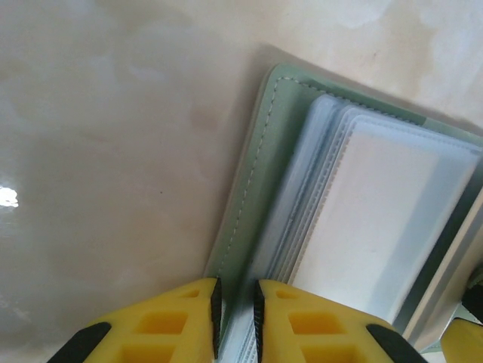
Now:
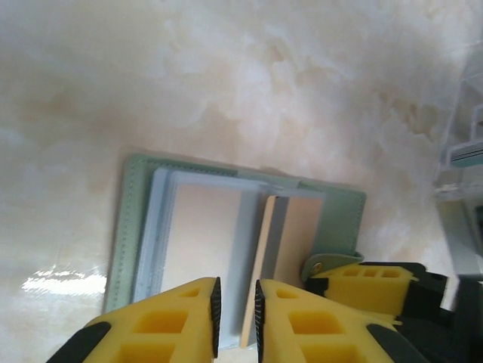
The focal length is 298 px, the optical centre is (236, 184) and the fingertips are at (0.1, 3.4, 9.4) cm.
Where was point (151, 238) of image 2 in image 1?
[284, 213]
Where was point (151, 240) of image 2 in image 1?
[284, 216]
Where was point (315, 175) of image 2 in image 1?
out of view
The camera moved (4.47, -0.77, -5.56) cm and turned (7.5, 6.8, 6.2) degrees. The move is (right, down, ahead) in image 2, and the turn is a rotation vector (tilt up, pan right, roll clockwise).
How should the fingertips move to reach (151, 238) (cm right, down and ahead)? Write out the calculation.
Match in image 1: (284, 213)
Lens distortion: small
Corrected for the turn = (284, 213) rotated by (-7.5, -6.8, -6.2) degrees = (254, 249)
Disparity in x = 254 - 151 = 103 px
Pixels from centre = 254 - 236 = 18 px
Depth = (focal length * move right - pixels from centre * move ahead) / disparity = (298 * 4.47 - 18 * (-5.56)) / 103 = (1332.06 - (-100.08)) / 103 = 1432.14 / 103 = 13.9 cm
Right of the camera = (x - centre x) * depth / focal length = (151 - 236) * 13.9 / 298 = -4.0 cm
Down from the camera = (y - centre y) * depth / focal length = (238 - 184) * 13.9 / 298 = 2.5 cm
From the fingertips = (right, down, depth) - fingertips = (-4.0, 2.5, 13.9) - (0.1, 3.4, 9.4) = (-4.1, -0.9, 4.5) cm
Is that point where the fingertips would close? no
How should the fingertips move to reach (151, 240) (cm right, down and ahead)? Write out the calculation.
Match in image 1: (284, 216)
Lens distortion: small
Corrected for the turn = (284, 216) rotated by (-7.5, -6.8, -6.2) degrees = (254, 252)
Disparity in x = 254 - 151 = 103 px
Pixels from centre = 254 - 236 = 18 px
Depth = (focal length * move right - pixels from centre * move ahead) / disparity = (298 * 4.47 - 18 * (-5.56)) / 103 = (1332.06 - (-100.08)) / 103 = 1432.14 / 103 = 13.9 cm
Right of the camera = (x - centre x) * depth / focal length = (151 - 236) * 13.9 / 298 = -4.0 cm
Down from the camera = (y - centre y) * depth / focal length = (240 - 184) * 13.9 / 298 = 2.6 cm
From the fingertips = (right, down, depth) - fingertips = (-4.0, 2.6, 13.9) - (0.1, 3.4, 9.4) = (-4.1, -0.8, 4.5) cm
Is that point where the fingertips would close? no
